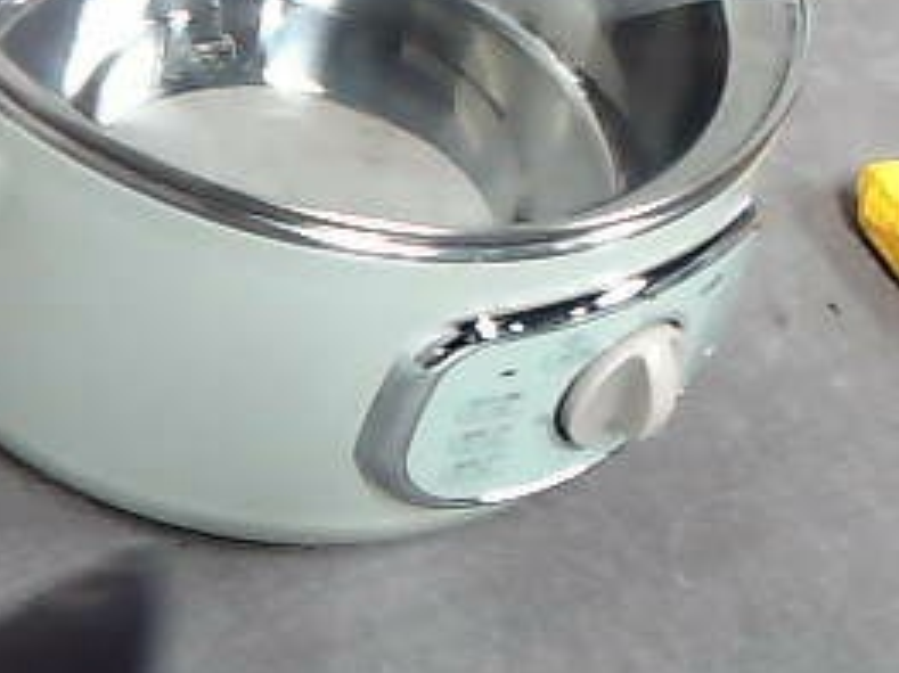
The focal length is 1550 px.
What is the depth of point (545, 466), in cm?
39.5
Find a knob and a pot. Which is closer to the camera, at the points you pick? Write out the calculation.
Knob: pixel (623, 394), depth ≈ 38.3 cm
Pot: pixel (323, 39), depth ≈ 51.4 cm
Compare the depths: 38.3 < 51.4
Answer: knob
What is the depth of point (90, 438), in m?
0.369
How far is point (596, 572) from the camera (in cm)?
45.1
